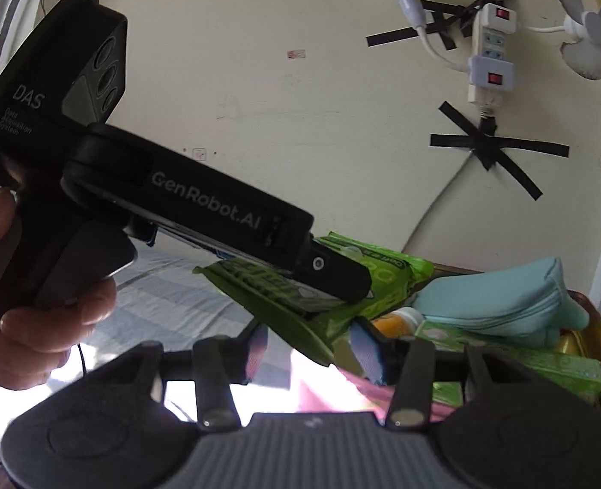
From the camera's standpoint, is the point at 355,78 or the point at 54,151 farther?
the point at 355,78

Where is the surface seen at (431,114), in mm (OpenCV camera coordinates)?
(189, -190, 413)

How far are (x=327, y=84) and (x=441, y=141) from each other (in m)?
0.194

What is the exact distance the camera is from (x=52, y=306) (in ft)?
0.333

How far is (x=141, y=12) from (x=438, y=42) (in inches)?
25.00

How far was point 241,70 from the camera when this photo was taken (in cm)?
49.5

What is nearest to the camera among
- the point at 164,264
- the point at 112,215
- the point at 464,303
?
the point at 112,215

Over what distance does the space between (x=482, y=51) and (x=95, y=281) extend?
0.475 m

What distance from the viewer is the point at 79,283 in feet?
0.350

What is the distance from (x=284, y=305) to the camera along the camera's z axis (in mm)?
128

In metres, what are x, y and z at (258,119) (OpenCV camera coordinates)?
(-0.071, -0.210, 0.511)

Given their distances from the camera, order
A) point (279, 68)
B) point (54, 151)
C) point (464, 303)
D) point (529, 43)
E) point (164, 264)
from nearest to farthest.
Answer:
point (54, 151), point (464, 303), point (529, 43), point (279, 68), point (164, 264)

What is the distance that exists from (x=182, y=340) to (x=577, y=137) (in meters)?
0.625

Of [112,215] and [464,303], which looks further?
[464,303]

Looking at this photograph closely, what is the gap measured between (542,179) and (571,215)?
78 millimetres

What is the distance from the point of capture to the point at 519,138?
37.2cm

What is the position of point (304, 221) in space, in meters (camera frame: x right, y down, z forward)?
(0.001, -0.006, 0.088)

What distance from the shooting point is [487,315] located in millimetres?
245

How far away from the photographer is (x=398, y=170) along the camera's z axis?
1.499 feet

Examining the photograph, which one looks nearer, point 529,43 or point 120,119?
point 529,43

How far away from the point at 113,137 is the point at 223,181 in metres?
0.036

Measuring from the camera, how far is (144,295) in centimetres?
45.6

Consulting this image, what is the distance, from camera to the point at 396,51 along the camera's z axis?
402 mm
